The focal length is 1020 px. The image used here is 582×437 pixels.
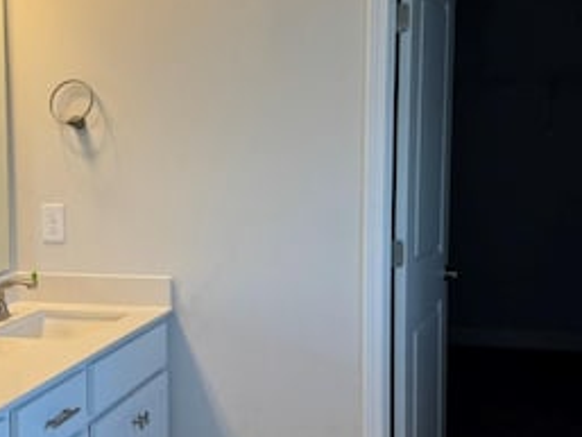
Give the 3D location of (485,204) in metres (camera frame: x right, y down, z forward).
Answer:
(1.25, -0.09, 6.75)

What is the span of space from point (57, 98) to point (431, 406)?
1.74 m

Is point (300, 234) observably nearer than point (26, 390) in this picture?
No

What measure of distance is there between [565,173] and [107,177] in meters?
4.01

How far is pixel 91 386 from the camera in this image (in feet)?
8.94

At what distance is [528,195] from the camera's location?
6674mm

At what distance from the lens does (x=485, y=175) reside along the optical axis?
22.1 ft

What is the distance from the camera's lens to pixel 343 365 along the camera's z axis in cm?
325

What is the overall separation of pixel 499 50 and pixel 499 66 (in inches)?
3.9

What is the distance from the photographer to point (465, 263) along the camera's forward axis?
687cm

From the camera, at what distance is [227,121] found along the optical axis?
10.7 ft

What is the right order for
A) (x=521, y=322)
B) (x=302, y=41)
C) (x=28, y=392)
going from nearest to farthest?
(x=28, y=392) → (x=302, y=41) → (x=521, y=322)

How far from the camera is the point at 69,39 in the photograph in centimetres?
332

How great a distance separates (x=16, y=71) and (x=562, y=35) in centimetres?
412

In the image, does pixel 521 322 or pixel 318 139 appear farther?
pixel 521 322

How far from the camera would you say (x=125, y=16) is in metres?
3.28

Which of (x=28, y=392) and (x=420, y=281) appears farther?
(x=420, y=281)

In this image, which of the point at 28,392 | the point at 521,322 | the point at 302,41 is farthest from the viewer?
the point at 521,322

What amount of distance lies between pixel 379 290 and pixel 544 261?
3759mm

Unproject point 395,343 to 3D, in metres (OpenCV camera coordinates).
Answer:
(0.33, 0.40, 3.30)

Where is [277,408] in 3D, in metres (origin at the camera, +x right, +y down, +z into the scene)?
(-0.05, 0.62, 3.31)

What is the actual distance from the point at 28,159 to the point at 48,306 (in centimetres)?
50

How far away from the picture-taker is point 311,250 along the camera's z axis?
3.23 metres
